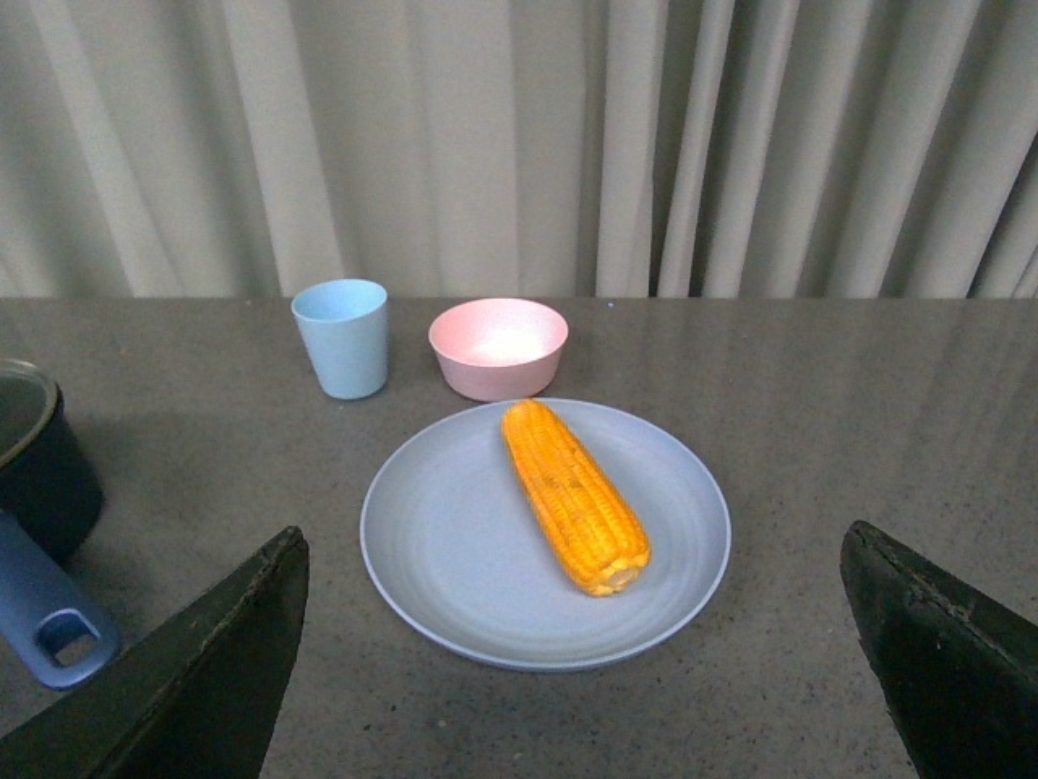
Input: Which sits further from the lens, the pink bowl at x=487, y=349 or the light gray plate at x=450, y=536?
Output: pink bowl
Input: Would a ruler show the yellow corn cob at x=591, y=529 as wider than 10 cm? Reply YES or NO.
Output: NO
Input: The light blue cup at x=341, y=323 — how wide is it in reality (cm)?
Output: 6.6
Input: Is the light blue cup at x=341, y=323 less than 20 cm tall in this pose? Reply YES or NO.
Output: YES
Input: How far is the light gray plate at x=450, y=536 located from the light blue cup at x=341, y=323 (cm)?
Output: 19.6
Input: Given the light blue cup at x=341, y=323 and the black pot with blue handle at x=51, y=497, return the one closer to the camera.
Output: black pot with blue handle
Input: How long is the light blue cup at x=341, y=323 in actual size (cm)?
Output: 10.4
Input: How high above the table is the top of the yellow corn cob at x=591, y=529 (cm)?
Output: 5.2
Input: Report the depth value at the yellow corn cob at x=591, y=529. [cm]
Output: 36.0
